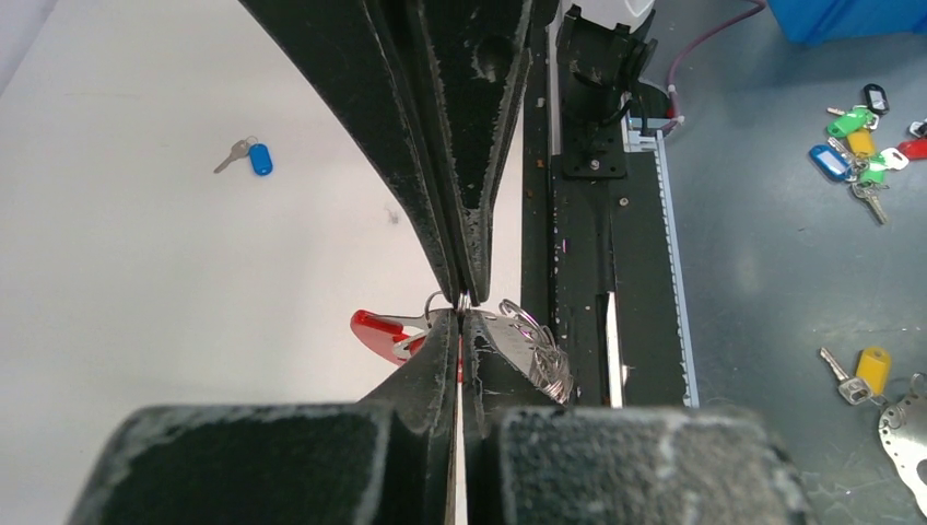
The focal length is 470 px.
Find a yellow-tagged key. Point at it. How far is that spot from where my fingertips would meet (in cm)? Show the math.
Where the fingertips would meet: pixel (461, 320), depth ≈ 14.9 cm
Yellow-tagged key: pixel (873, 366), depth ≈ 42.8 cm
Ahead = object depth − fingertip depth = 42.8 − 14.9 = 27.9 cm
Right of the fingertips ≈ 37.7 cm
Down from the fingertips ≈ 7.7 cm
Straight-line distance = √(ahead² + right² + down²) = √(27.9² + 37.7² + 7.7²) = 47.5 cm
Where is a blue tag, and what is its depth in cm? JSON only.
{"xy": [259, 155], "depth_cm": 56.4}
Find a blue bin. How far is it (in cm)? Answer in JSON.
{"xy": [816, 21], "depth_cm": 55.7}
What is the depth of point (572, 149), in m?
0.537
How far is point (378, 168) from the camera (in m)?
0.104
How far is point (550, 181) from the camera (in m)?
0.539
